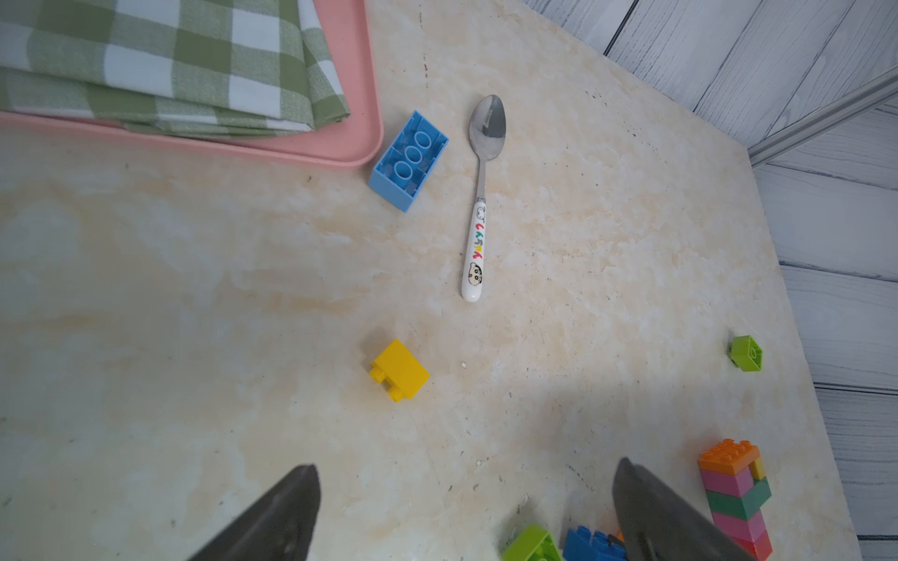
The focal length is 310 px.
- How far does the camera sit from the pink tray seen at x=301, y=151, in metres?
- Depth: 0.21 m.
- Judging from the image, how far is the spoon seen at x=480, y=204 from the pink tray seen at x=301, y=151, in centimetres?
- ~14 cm
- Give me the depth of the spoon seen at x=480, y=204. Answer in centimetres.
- Roughly 26 cm.
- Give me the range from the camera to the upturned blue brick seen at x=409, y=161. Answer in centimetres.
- 22 cm or so.
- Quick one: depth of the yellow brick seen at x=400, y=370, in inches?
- Close to 8 in.
